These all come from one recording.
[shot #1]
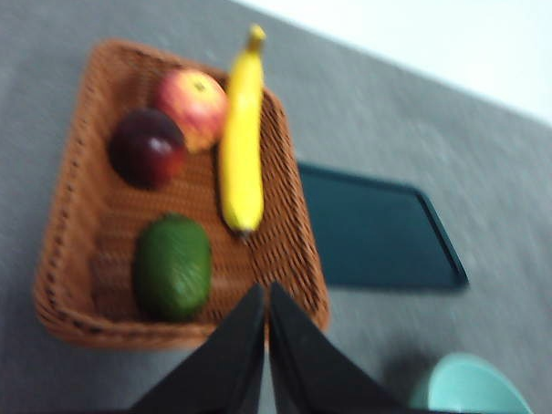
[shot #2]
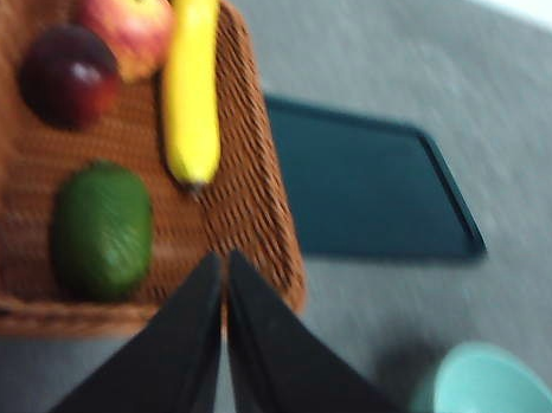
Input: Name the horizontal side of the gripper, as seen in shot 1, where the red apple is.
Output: Left
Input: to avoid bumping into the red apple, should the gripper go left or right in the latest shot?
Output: Right
